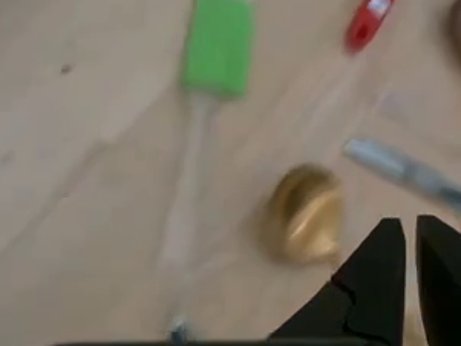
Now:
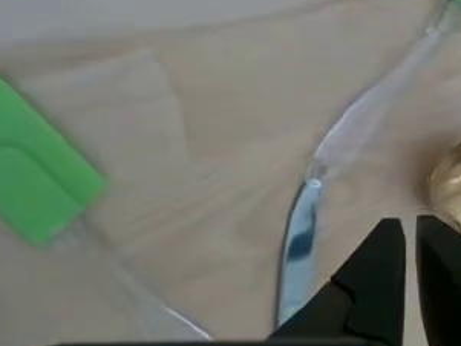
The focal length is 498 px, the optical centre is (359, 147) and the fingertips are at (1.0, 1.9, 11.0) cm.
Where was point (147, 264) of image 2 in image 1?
out of view
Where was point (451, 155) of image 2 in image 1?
[275, 217]
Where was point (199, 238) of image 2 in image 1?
out of view
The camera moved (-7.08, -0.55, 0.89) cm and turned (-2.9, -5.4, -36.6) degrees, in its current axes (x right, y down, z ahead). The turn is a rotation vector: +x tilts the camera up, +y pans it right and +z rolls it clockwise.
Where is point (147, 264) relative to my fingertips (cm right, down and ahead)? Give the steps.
Same point in image 1: out of view, so can't triangulate
Depth: about 19.8 cm
Right of the camera = (x - centre x) * depth / focal length = (147 - 359) * 19.8 / 498 = -8.4 cm
Down from the camera = (y - centre y) * depth / focal length = (264 - 147) * 19.8 / 498 = 4.7 cm
From the fingertips = (right, down, depth) - fingertips = (-8.4, 4.7, 19.8) - (1.0, 1.9, 11.0) = (-9.4, 2.8, 8.8) cm
Would the fingertips close on that exact spot? no
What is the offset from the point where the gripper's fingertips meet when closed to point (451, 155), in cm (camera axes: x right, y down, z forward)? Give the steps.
Same point in image 1: (275, 217)
Lens distortion: small
Corrected for the turn = (275, 217) rotated by (2.9, 5.4, 36.6) degrees = (303, 144)
Disparity in x = 303 - 451 = -148 px
Pixels from centre = 303 - 359 = -56 px
Depth = (focal length * move right - pixels from centre * move ahead) / disparity = (498 * (-7.08) - (-56) * 0.89) / (-148) = (-3525.84 - (-49.84)) / (-148) = -3476 / (-148) = 23.5 cm
Right of the camera = (x - centre x) * depth / focal length = (451 - 359) * 23.5 / 498 = 4.3 cm
Down from the camera = (y - centre y) * depth / focal length = (155 - 147) * 23.5 / 498 = 0.4 cm
From the fingertips = (right, down, depth) - fingertips = (4.3, 0.4, 23.5) - (1.0, 1.9, 11.0) = (3.3, -1.5, 12.5) cm
Would the fingertips close on that exact spot? no
